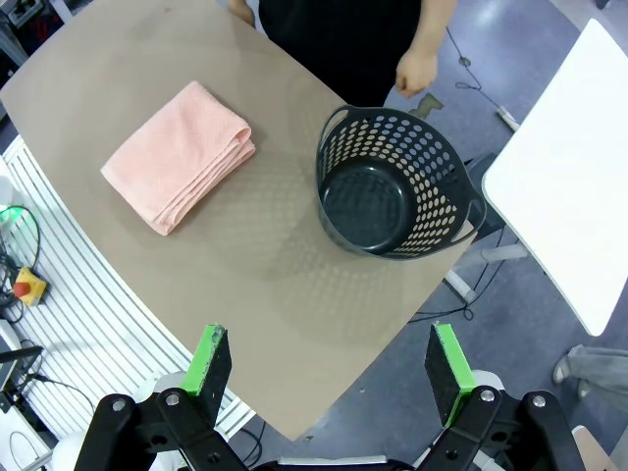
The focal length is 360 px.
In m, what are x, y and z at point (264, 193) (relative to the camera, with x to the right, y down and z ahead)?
(-0.101, -0.095, 0.697)

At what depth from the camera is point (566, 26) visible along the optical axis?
2091 mm

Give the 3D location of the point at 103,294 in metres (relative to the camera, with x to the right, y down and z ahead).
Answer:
(-0.525, 0.131, 0.766)

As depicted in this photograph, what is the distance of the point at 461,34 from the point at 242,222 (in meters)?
2.054

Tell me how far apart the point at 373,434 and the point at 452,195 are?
142.8 centimetres

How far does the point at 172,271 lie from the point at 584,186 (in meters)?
1.083

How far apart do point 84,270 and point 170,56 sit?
0.567 m

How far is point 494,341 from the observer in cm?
167.7

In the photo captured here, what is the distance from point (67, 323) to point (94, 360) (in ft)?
0.404

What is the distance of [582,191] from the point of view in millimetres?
800

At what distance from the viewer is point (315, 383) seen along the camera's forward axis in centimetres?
66.4

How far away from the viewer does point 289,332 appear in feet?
2.199

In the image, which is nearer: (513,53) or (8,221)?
(8,221)

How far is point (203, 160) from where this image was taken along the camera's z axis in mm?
637

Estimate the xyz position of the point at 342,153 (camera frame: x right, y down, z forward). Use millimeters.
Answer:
(52, -168, 661)

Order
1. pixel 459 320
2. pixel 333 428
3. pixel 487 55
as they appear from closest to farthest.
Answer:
pixel 333 428, pixel 459 320, pixel 487 55

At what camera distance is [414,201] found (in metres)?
0.696

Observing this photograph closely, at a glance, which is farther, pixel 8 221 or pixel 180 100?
pixel 8 221

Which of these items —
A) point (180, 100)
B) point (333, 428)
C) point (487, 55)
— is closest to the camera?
point (180, 100)

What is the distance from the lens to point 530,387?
1.663 meters

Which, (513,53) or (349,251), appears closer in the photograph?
(349,251)

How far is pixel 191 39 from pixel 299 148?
1.296 feet

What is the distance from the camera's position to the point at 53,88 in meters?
0.670
